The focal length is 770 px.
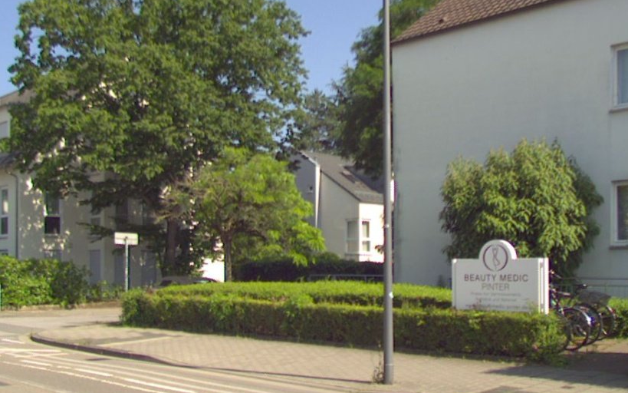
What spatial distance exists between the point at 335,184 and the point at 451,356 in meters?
41.3

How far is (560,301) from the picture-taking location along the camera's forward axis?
492 inches

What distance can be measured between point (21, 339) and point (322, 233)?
29.6 ft

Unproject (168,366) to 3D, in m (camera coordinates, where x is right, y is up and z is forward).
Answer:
(-2.19, -2.48, 11.20)

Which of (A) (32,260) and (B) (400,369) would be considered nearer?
(B) (400,369)

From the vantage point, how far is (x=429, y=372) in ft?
34.6

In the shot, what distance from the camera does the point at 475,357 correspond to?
11.8 m

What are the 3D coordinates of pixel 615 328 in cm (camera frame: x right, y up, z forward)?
(559, -240, 1458)

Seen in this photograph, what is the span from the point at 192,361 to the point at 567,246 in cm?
872

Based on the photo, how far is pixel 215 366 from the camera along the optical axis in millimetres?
11714

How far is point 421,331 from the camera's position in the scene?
1332 centimetres

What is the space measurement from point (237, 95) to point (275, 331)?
16.1 m

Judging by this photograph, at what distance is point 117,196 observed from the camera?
33461mm

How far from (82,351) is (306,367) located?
14.8ft

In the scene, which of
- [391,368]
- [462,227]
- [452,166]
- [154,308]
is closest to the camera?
[391,368]

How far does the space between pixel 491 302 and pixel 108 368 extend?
20.4ft

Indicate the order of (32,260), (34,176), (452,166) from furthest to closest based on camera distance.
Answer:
(34,176) → (32,260) → (452,166)

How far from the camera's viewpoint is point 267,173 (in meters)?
21.5

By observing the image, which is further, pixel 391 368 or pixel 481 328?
pixel 481 328

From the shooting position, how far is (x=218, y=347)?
1387 centimetres

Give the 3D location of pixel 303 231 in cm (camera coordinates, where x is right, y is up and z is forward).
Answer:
(-32, -95, 2117)

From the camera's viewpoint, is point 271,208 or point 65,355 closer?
point 65,355

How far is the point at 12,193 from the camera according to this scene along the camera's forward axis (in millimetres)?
34570
